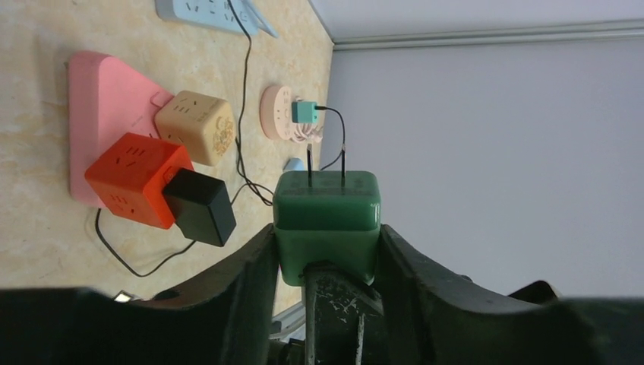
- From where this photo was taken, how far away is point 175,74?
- Looks like 0.398 m.
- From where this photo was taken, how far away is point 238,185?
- Looks like 0.547 m.
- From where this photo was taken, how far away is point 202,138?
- Looks like 0.321 m.
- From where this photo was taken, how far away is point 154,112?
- Looks like 0.328 m.
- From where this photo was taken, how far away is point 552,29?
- Looks like 0.790 m.
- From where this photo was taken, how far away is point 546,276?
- Looks like 0.754 m.
